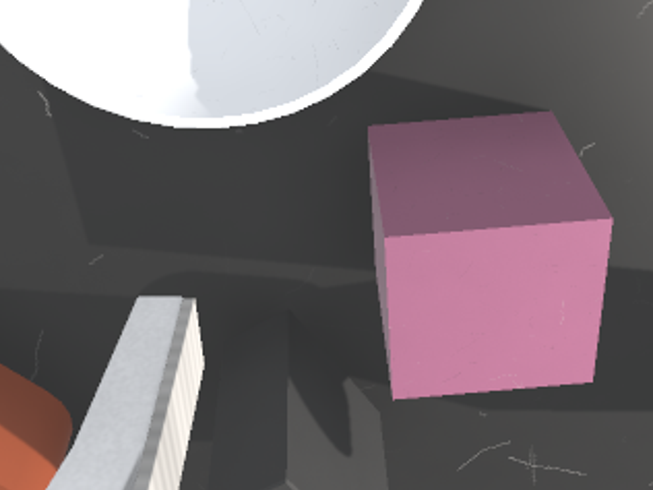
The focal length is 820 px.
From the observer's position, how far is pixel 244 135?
0.259 metres

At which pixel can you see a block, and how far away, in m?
(486, 255), 0.216 m

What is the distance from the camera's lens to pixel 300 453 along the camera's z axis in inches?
10.23

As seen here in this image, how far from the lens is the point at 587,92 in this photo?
25.4cm

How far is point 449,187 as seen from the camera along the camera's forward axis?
227mm

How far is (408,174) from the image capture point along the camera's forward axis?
9.22 inches

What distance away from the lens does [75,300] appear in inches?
11.73
